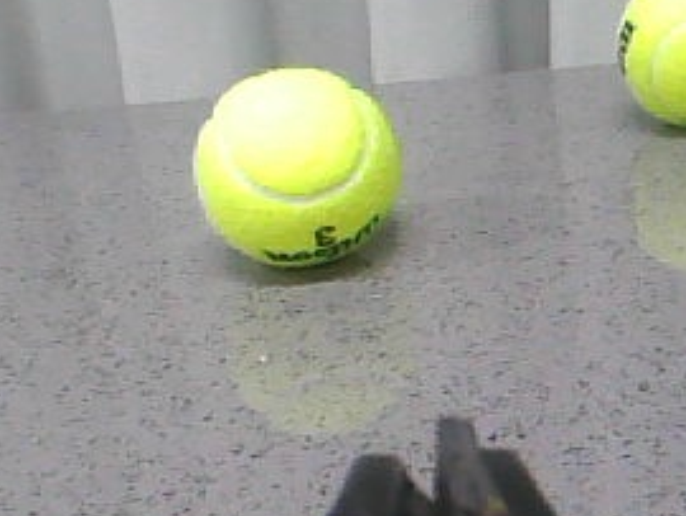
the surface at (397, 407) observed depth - 0.335 m.
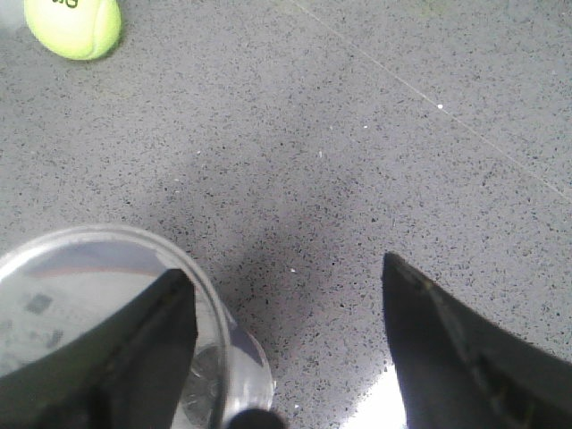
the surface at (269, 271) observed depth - 0.322 m.
